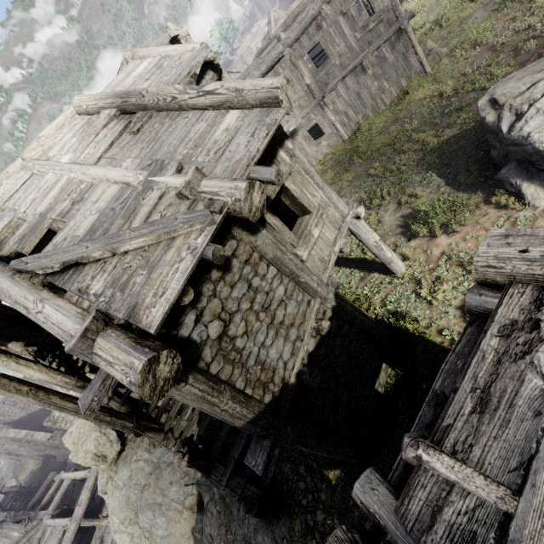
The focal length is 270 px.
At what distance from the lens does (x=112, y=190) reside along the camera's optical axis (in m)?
4.96

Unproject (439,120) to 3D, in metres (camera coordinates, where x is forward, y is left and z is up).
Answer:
(10.89, -6.69, 6.07)

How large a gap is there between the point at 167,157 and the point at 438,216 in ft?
23.7

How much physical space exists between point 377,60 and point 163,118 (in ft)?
40.7

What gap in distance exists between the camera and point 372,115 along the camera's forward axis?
14.1 m

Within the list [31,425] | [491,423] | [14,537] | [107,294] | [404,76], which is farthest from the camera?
[31,425]

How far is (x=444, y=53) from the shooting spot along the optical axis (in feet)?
43.5

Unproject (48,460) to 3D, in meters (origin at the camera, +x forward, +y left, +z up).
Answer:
(38.62, 31.68, -26.74)

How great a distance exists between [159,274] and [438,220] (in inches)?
314

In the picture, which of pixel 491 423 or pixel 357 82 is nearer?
pixel 491 423

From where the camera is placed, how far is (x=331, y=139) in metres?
15.7

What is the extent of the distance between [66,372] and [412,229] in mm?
12327

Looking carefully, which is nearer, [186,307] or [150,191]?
[186,307]

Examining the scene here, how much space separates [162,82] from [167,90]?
1532 mm

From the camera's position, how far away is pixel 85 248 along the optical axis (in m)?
4.14

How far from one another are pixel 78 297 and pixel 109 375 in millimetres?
1319

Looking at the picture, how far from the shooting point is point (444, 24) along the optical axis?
48.2 feet

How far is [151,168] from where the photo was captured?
4.69 meters

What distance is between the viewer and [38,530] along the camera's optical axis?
16562 mm

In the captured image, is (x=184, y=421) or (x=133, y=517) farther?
(x=133, y=517)

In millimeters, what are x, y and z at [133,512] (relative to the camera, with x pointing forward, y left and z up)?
(11930, 6095, -10569)

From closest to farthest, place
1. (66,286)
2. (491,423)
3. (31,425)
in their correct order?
(491,423) < (66,286) < (31,425)

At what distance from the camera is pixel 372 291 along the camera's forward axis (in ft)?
28.1
